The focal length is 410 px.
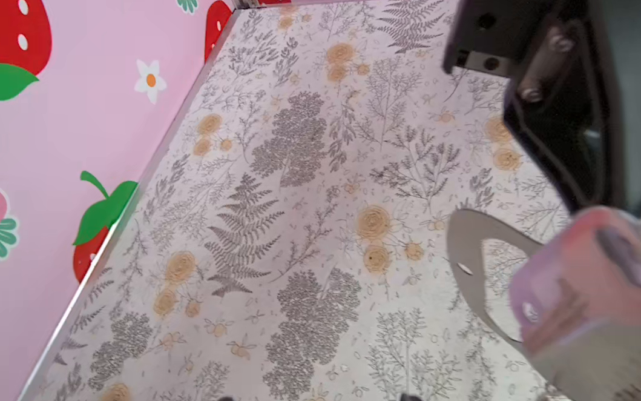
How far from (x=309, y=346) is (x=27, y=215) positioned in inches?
14.21

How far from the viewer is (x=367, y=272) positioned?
427 mm

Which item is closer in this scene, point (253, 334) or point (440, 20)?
point (253, 334)

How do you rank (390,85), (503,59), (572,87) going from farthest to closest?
(390,85) → (503,59) → (572,87)

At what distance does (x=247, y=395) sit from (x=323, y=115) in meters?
0.332

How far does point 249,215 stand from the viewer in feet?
1.662

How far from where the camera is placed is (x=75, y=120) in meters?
0.520

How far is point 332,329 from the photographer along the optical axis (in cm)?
40.9

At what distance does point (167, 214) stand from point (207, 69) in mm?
267

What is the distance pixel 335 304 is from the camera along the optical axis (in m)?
0.420

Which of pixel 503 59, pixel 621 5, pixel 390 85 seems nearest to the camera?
pixel 621 5

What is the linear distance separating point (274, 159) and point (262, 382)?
0.257m

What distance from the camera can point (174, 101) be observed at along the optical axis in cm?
67.0

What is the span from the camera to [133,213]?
22.21 inches

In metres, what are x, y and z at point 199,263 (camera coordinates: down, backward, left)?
(0.071, -0.491, 0.145)

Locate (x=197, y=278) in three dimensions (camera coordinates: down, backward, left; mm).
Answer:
(86, -482, 145)

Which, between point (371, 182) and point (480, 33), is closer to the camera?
point (480, 33)

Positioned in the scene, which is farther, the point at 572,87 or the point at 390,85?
the point at 390,85

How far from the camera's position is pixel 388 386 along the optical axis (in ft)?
1.212

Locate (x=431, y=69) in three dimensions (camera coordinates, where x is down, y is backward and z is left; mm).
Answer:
(-166, -544, -150)

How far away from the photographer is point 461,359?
363 millimetres

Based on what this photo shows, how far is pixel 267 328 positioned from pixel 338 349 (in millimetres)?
79

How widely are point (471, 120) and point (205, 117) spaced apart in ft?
1.265
